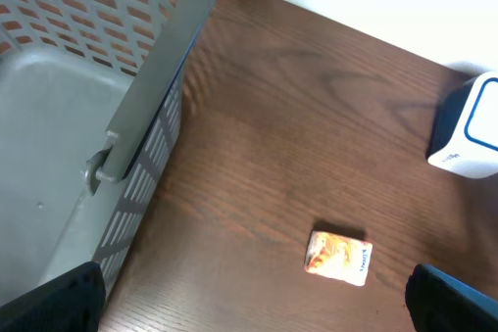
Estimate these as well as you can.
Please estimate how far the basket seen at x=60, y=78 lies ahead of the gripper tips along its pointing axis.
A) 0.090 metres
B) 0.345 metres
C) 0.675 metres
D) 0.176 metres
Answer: B
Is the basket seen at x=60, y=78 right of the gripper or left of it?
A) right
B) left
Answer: B
